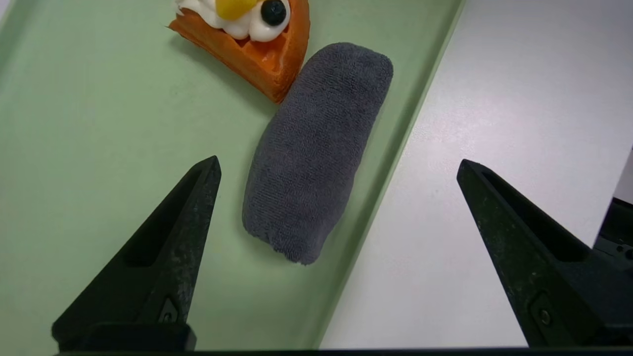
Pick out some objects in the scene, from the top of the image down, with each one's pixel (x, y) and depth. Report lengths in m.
light green tray: [104, 107]; 0.213 m
gray rolled towel: [305, 162]; 0.159 m

